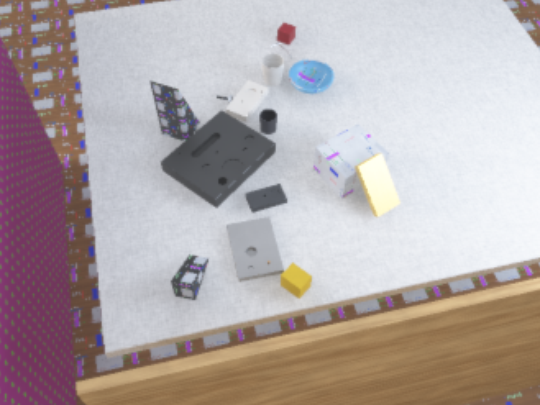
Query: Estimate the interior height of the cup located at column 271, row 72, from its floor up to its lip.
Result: 54 mm.
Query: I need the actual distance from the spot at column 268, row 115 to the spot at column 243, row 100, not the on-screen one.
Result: 81 mm.
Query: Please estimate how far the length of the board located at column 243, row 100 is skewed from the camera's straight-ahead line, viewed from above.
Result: 28 deg.
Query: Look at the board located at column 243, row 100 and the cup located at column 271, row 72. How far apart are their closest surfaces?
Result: 21 mm.
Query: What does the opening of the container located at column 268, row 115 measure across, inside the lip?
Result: 38 mm.
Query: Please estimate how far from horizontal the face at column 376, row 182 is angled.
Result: 45 deg.
